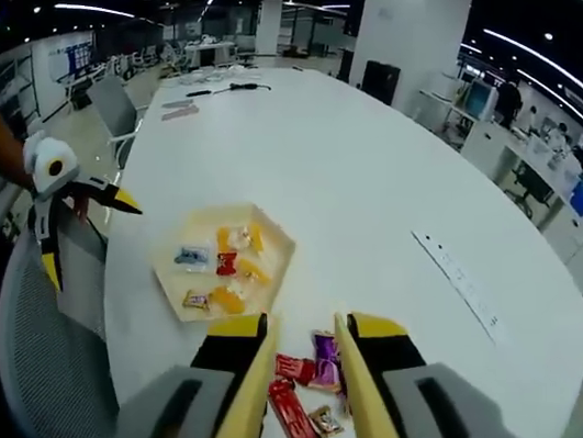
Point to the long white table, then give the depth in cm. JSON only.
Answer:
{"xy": [379, 167], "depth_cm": 58.5}

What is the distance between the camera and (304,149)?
60.6cm

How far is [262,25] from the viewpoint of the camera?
13.773 feet

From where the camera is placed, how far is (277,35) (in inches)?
180.86

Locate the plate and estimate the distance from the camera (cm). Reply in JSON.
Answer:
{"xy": [276, 237], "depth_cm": 36.3}

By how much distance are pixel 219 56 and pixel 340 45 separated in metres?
2.818

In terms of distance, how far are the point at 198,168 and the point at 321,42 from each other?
6.020m

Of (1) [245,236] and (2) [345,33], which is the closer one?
(1) [245,236]

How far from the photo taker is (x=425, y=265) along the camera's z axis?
0.371 m

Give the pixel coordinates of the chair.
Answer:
[44,354]

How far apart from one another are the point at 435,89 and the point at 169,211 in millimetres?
2730

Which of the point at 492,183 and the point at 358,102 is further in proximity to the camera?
the point at 358,102

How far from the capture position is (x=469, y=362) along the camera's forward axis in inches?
9.16

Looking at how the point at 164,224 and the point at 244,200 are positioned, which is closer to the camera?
the point at 164,224

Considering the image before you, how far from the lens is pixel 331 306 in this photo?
1.020 feet

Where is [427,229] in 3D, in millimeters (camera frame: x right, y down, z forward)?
(291, 25, 435)

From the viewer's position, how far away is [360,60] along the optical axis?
2.588 metres

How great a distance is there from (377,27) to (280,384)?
11.341 feet

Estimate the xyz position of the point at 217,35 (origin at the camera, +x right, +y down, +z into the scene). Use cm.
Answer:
(-195.9, -454.4, 423.3)

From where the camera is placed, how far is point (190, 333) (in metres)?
0.262
